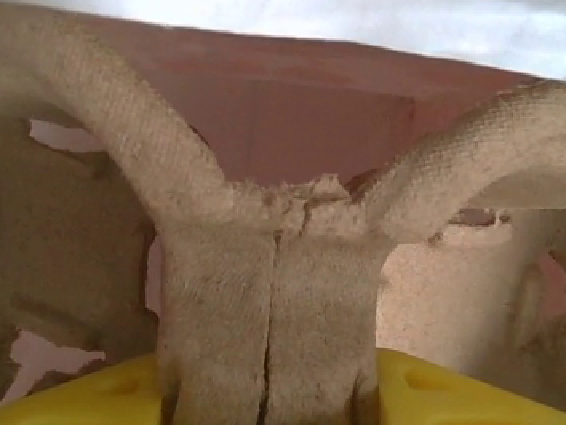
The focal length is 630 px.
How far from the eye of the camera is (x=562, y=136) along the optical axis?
0.235 ft

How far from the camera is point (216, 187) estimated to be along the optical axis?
6.6 centimetres

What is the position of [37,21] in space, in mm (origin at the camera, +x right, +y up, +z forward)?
(-25, 20, 62)

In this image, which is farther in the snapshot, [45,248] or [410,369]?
[45,248]

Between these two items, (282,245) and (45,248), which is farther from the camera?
(45,248)

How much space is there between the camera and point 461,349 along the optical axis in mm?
133

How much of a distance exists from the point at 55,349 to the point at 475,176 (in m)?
0.089

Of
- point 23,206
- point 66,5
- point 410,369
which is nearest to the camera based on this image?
point 66,5

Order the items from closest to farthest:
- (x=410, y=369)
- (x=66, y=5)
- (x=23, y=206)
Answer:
(x=66, y=5) < (x=410, y=369) < (x=23, y=206)

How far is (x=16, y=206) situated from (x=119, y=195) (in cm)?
2.0

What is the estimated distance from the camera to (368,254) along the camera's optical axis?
71mm

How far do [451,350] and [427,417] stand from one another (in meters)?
0.062

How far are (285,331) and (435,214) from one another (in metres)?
0.021

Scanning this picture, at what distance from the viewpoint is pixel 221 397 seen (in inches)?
2.77

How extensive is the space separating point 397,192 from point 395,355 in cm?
3.3

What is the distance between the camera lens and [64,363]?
121mm

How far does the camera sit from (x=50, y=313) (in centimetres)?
11.8

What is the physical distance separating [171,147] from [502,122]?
0.035 m

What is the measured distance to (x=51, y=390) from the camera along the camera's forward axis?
7.8 centimetres

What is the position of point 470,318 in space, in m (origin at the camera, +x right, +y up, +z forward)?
(0.038, -0.021, 0.132)

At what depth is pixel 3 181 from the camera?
11.2 centimetres

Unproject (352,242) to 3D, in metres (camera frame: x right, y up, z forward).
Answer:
(0.008, -0.003, 0.070)
